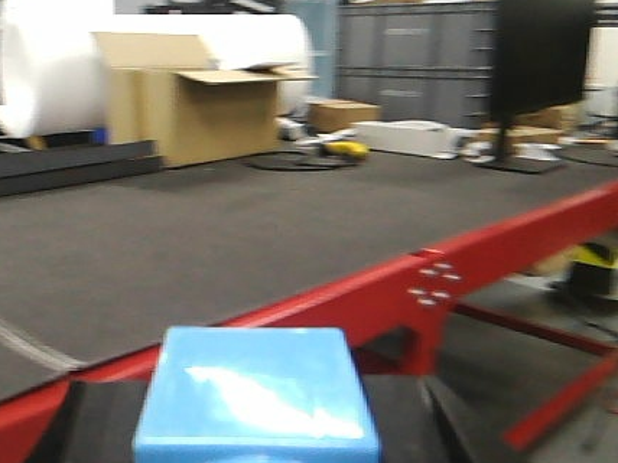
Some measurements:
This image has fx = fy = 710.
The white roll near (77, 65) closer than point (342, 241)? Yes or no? no
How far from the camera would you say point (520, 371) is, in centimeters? It's 233.6 cm away.
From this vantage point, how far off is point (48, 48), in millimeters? Roughly 1852 mm from the viewpoint.
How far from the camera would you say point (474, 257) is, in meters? Around 1.213 m.
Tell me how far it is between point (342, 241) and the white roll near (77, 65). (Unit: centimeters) The distance is about 107.8 cm.
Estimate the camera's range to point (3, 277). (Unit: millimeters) Approximately 1039 mm.
